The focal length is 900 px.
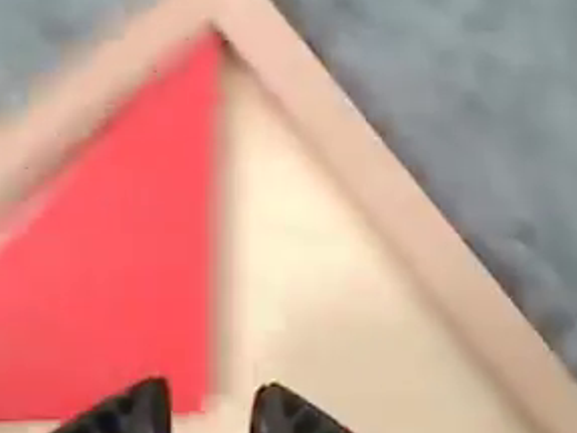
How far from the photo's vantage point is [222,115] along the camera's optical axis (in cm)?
16.5

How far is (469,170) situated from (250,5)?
0.170 ft

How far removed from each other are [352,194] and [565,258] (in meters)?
0.05

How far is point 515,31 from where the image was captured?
0.571 feet

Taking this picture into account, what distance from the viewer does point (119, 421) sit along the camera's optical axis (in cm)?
11.0

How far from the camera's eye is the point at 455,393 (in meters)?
0.17

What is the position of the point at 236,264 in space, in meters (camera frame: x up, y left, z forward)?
(-0.009, 0.010, 0.168)

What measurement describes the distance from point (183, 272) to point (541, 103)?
0.07 meters

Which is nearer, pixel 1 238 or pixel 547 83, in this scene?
pixel 1 238

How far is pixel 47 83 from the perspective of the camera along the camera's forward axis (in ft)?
0.54

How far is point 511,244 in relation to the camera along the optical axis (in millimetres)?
176

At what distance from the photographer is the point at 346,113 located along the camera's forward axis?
0.16 metres

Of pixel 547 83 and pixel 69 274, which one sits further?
pixel 547 83

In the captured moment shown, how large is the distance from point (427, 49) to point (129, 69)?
0.06 metres

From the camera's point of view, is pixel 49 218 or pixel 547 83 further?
pixel 547 83

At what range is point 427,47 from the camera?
0.564 feet

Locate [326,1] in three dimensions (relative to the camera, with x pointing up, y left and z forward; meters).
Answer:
(0.039, -0.007, 0.169)

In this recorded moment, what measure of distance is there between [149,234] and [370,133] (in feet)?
0.14

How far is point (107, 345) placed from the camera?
0.515 feet

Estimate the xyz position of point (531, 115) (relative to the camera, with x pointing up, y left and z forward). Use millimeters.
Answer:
(19, -46, 175)

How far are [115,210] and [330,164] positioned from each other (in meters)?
0.04
